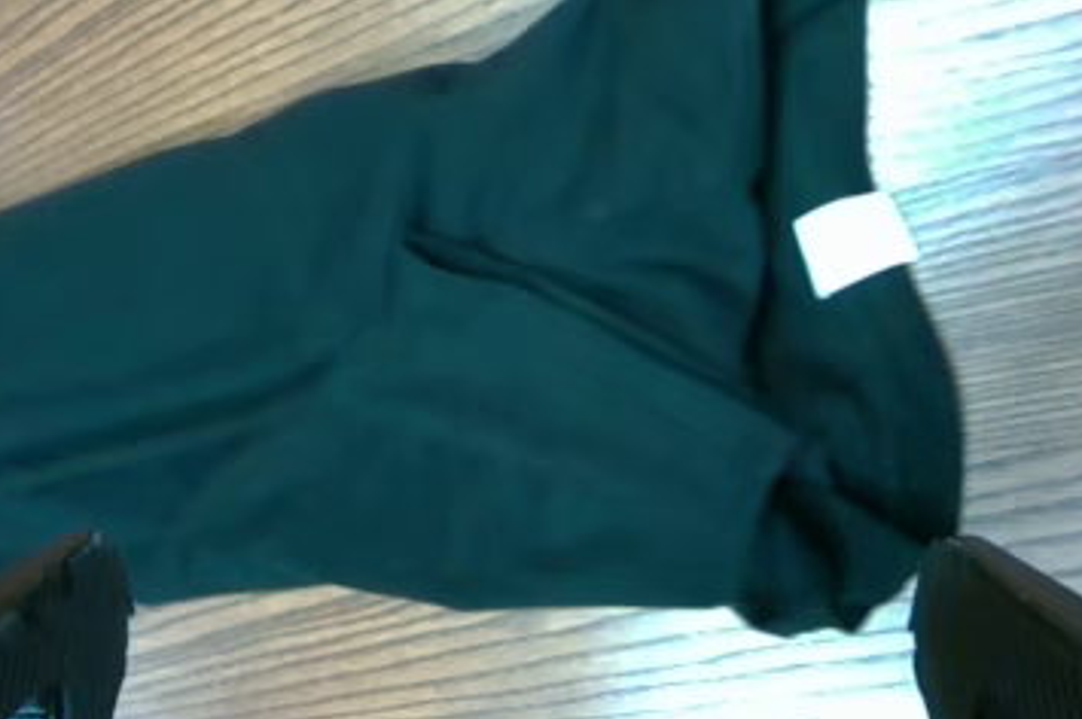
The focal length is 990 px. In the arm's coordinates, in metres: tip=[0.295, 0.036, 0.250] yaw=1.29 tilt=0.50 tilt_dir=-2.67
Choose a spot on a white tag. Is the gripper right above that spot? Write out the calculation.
White tag: pixel (854, 242)
Spot straight below the gripper: (784, 278)
Gap right in the picture ≈ 0.022 m
Gap up in the picture ≈ 0.013 m
Picture right, in the arm's axes = (cos(yaw), sin(yaw)) = (cos(1.29), sin(1.29)) = (0.277, 0.961)
Picture up, in the arm's axes = (-sin(yaw), cos(yaw)) = (-0.961, 0.277)
Move = gap right × picture right + gap up × picture up = 0.022 × (0.277, 0.961) + 0.013 × (-0.961, 0.277) = (-0.006, 0.025) m
Goal = tip + move = (0.295, 0.036) + (-0.006, 0.025) = (0.289, 0.061) m
Length of the move = √((-0.006)² + 0.025²) = 0.026 m
Lined up (within 0.02 m)? 0.026 ≥ 0.02, so no
